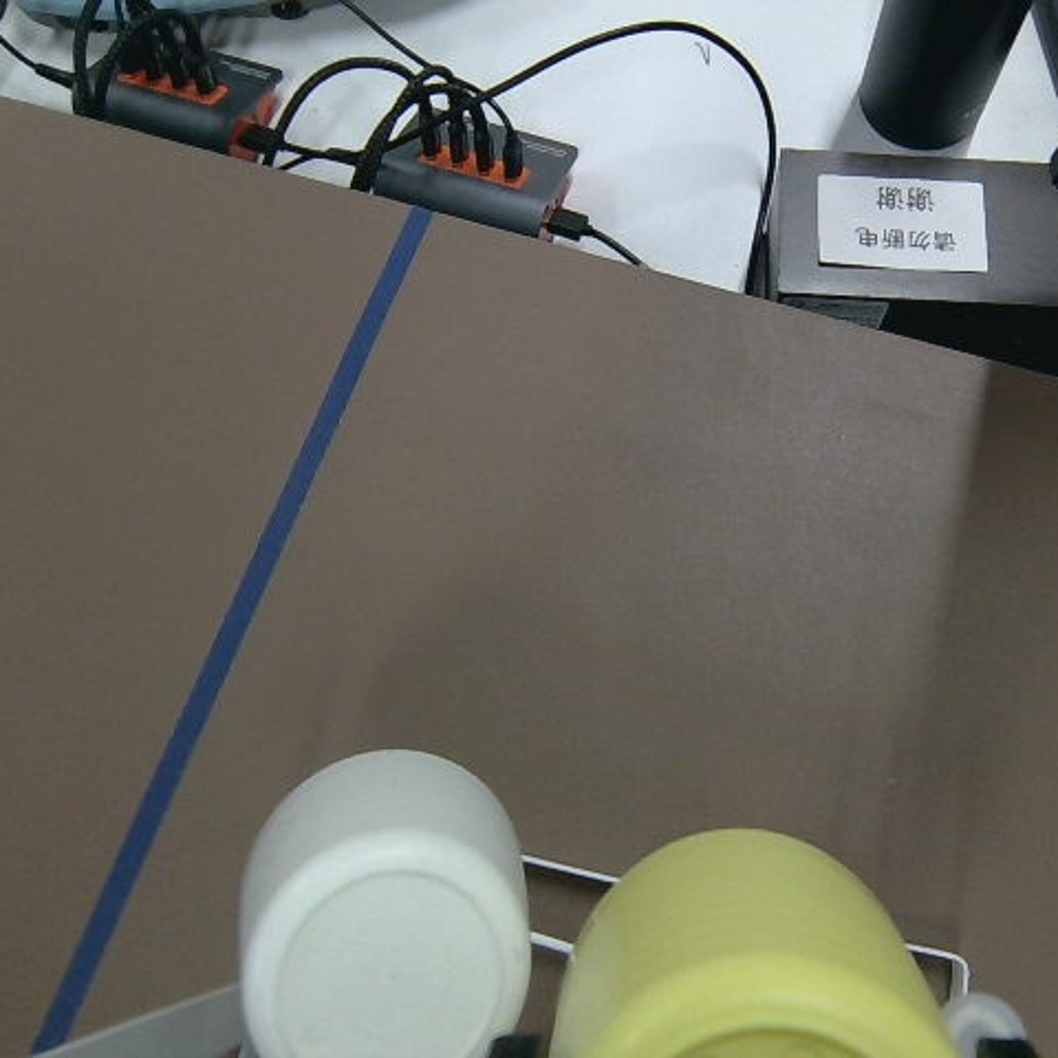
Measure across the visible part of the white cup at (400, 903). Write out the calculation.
True span ≈ 6.0 cm
Edge pixels: (241, 903), (525, 903)
Span in the image = 525 − 241 = 284 px
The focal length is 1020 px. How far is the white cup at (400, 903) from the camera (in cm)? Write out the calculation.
Depth = focal length × true span / span in the image = 1020 × 6.0 / 284 = 21.5 cm
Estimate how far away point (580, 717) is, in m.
0.377
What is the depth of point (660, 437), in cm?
41.1
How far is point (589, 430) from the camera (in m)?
0.412
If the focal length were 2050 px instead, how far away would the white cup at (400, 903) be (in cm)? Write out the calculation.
Depth = focal length × true span / span in the image = 2050 × 6.0 / 284 = 43.3 cm
